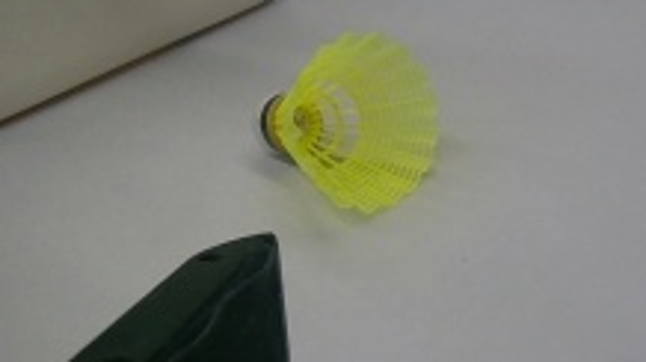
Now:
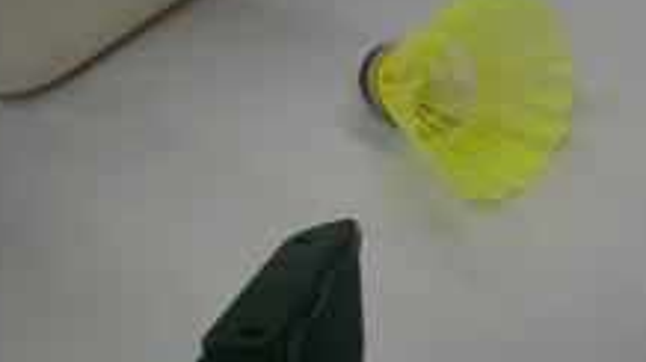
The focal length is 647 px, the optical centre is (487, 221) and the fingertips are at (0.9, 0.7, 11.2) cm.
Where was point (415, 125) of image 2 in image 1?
[308, 160]
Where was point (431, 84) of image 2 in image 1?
[324, 129]
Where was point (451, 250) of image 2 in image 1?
[329, 254]
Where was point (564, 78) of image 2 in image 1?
[432, 121]
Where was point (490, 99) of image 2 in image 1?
[372, 140]
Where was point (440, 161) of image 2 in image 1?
[322, 181]
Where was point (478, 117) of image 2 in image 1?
[361, 154]
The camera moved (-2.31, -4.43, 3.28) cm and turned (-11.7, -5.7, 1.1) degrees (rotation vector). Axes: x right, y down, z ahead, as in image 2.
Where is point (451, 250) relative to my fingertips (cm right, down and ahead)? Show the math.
Match in image 1: (329, 254)
Lens distortion: small
Corrected for the turn = (329, 254) rotated by (11.7, 5.7, -1.1) degrees = (394, 124)
Parallax in y = 124 - 250 = -126 px
Pixels from centre = 124 - 221 = -97 px
Depth = (focal length * move down - pixels from centre * move ahead) / parallax = (647 * (-4.43) - (-97) * 3.28) / (-126) = (-2866.21 - (-318.16)) / (-126) = -2548.05 / (-126) = 20.2 cm
Right of the camera = (x - centre x) * depth / focal length = (451 - 487) * 20.2 / 647 = -1.1 cm
Down from the camera = (y - centre y) * depth / focal length = (250 - 221) * 20.2 / 647 = 0.9 cm
From the fingertips = (right, down, depth) - fingertips = (-1.1, 0.9, 20.2) - (0.9, 0.7, 11.2) = (-2.0, 0.2, 9.0) cm
Between the fingers? no
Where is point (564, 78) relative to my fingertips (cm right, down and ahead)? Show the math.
Match in image 1: (432, 121)
Lens distortion: small
Corrected for the turn = (432, 121) rotated by (11.7, 5.7, -1.1) degrees = (492, -20)
Parallax in y = -20 - 78 = -98 px
Pixels from centre = -20 - 221 = -241 px
Depth = (focal length * move down - pixels from centre * move ahead) / parallax = (647 * (-4.43) - (-241) * 3.28) / (-98) = (-2866.21 - (-790.48)) / (-98) = -2075.73 / (-98) = 21.2 cm
Right of the camera = (x - centre x) * depth / focal length = (564 - 487) * 21.2 / 647 = 2.5 cm
Down from the camera = (y - centre y) * depth / focal length = (78 - 221) * 21.2 / 647 = -4.7 cm
From the fingertips = (right, down, depth) - fingertips = (2.5, -4.7, 21.2) - (0.9, 0.7, 11.2) = (1.6, -5.4, 10.0) cm
Between the fingers? no
